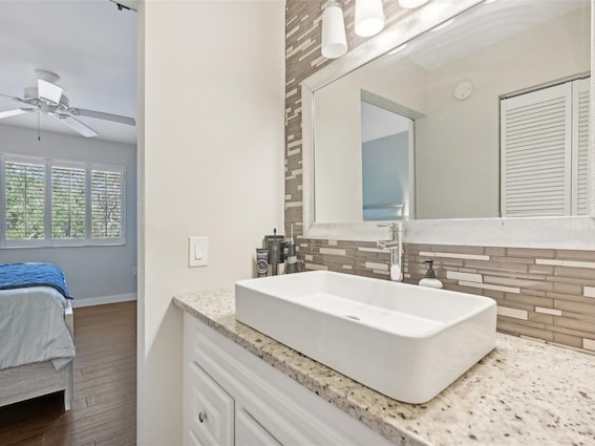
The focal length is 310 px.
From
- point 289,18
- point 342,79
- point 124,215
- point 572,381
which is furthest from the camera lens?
point 124,215

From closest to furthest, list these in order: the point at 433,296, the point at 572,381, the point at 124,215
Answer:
the point at 572,381, the point at 433,296, the point at 124,215

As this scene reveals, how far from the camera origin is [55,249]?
4.08 m

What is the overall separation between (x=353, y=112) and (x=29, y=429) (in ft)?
8.20

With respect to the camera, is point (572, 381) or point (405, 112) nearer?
point (572, 381)

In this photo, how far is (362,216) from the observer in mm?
1226

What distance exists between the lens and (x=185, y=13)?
49.2 inches

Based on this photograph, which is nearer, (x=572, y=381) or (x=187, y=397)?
(x=572, y=381)

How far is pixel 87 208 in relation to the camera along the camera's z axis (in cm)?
437

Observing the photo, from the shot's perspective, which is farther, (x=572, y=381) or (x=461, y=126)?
(x=461, y=126)

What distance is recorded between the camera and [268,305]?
2.52 ft

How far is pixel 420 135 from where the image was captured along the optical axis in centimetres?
104

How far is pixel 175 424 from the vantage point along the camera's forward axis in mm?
1214

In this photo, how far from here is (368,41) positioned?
1165mm

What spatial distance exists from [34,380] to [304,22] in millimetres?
2597

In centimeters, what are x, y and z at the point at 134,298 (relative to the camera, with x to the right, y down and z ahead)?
(-259, 120, 483)

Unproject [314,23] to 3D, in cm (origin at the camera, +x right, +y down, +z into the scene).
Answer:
(8, -91, 139)

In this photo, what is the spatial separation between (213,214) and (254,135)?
430mm

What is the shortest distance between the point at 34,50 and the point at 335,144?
2495 mm

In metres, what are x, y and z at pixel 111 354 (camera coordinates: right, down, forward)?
(-1.67, 1.18, 2.73)

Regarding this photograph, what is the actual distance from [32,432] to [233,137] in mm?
2051

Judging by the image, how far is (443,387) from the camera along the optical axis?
52 cm

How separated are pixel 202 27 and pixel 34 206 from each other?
4.10 meters
